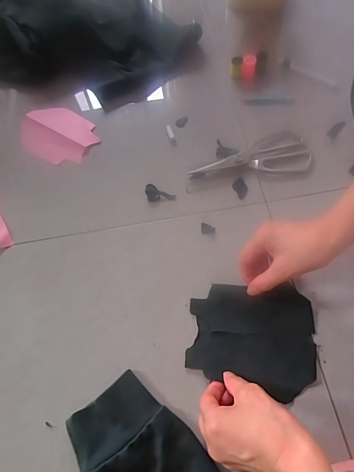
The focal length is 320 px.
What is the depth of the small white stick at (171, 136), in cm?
54.2
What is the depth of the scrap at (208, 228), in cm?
46.1
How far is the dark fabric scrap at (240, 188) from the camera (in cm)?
49.1
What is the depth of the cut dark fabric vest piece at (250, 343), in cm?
38.9
